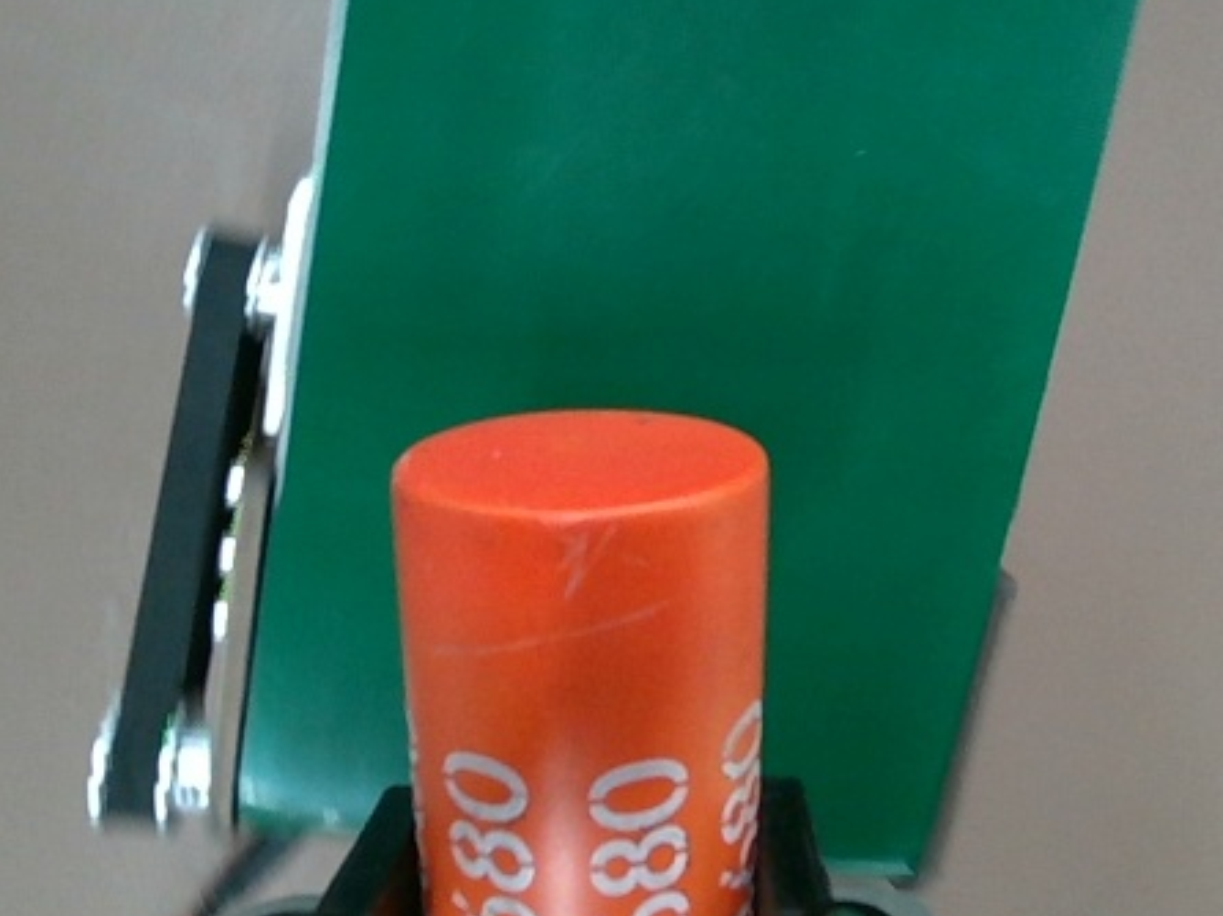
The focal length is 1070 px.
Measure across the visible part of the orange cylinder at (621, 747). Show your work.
Real size ≈ 4.3 cm
Edge pixels: (412, 747), (760, 747)
Size in the image = 760 − 412 = 348 px
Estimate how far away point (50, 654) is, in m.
0.271
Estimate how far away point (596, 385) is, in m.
0.207
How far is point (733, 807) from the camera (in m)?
0.130
